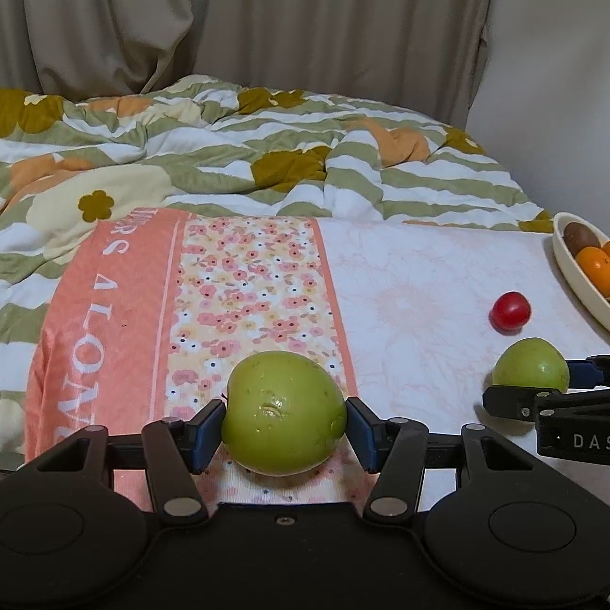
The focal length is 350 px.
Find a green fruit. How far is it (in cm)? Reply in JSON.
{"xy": [285, 420], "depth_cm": 12.6}
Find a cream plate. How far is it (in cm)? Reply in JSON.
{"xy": [574, 276], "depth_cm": 26.3}
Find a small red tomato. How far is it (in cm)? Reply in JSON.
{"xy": [509, 314], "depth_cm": 22.7}
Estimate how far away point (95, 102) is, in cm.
70.7
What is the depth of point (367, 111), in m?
0.97
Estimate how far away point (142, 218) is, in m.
0.27
